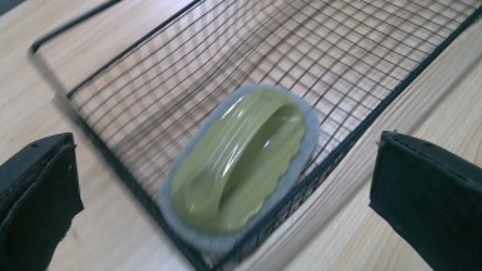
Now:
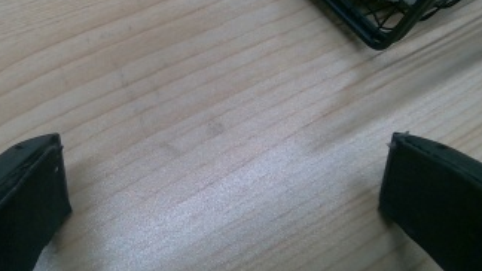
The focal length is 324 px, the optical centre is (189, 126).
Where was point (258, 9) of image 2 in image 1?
[165, 263]
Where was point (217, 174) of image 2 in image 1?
out of view
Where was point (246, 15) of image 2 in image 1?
[159, 269]
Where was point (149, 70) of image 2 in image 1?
out of view
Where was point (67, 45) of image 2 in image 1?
out of view
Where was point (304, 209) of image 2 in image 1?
out of view
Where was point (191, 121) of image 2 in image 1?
out of view
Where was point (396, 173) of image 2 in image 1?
on the gripper
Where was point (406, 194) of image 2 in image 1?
on the gripper
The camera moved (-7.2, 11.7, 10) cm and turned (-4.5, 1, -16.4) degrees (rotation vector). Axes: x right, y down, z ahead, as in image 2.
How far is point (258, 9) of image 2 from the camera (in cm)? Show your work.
Match in image 1: (165, 263)
Lens distortion: small
Without the rotation = (165, 263) rotated by (4.5, -1, 16.4) degrees = (127, 222)
Disparity in y = 222 - 9 = 213 px
Pixels from centre = 222 - 126 = 96 px
Depth = (focal length * move down - pixels from centre * move ahead) / disparity = (324 * 11.7 - 96 * 10) / 213 = (3790.8 - 960) / 213 = 2830.8 / 213 = 13.3 cm
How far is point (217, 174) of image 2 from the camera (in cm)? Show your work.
Match in image 1: out of view, so can't triangulate
Estimated depth ≈ 10.2 cm
